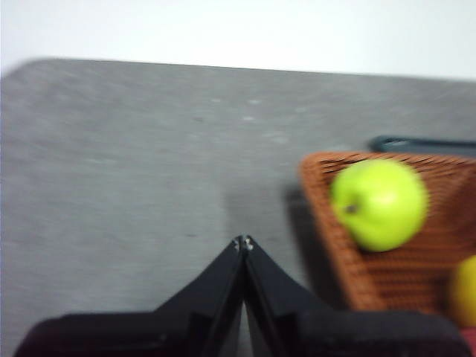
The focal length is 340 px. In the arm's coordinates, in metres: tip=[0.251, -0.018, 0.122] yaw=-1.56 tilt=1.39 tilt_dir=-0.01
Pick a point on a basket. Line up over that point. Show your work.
Basket: pixel (372, 253)
Going straight down, the gripper lands: below the image
Offset right in the image ≈ 0.122 m
Offset up in the image ≈ 0.113 m
Image right, in the arm's axes = (cos(yaw), sin(yaw)) = (cos(-1.56), sin(-1.56)) = (0.011, -1.000)
Image up, in the arm's axes = (-sin(yaw), cos(yaw)) = (1.000, 0.011)
Move = offset right · image right + offset up · image up = 0.122 · (0.011, -1.000) + 0.113 · (1.000, 0.011) = (0.114, -0.121) m
Target = tip + move = (0.251, -0.018) + (0.114, -0.121) = (0.365, -0.139) m
Distance to move = √(0.114² + (-0.121)²) = 0.166 m
Lined up before moving (within 0.02 m)? 0.166 ≥ 0.02, so no
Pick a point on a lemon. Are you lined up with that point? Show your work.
Lemon: pixel (464, 290)
Going straight down, the gripper lands: below the image
Offset right in the image ≈ 0.157 m
Offset up in the image ≈ 0.054 m
Image right, in the arm's axes = (cos(yaw), sin(yaw)) = (cos(-1.56), sin(-1.56)) = (0.011, -1.000)
Image up, in the arm's axes = (-sin(yaw), cos(yaw)) = (1.000, 0.011)
Move = offset right · image right + offset up · image up = 0.157 · (0.011, -1.000) + 0.054 · (1.000, 0.011) = (0.056, -0.156) m
Target = tip + move = (0.251, -0.018) + (0.056, -0.156) = (0.307, -0.174) m
Distance to move = √(0.056² + (-0.156)²) = 0.166 m
Lined up (within 0.02 m)? 0.166 ≥ 0.02, so no
